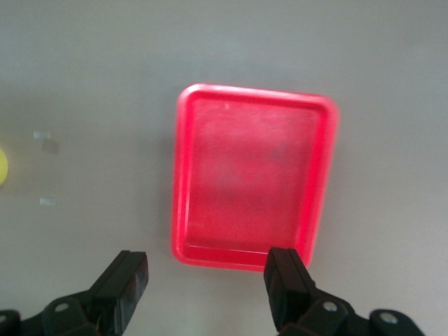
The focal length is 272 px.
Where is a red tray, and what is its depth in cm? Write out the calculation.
Position in the image: (252, 174)
Edge pixels: (242, 269), (260, 90)
Apparent size = √((260 - 242)² + (269 - 90)²) = 180 px
Actual size ≈ 33.1 cm
Distance = focal length × actual size / apparent size = 272 × 33.1 / 180 = 50.0 cm
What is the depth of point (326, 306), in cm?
11.3
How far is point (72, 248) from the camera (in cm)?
55.1
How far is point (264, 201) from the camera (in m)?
0.512
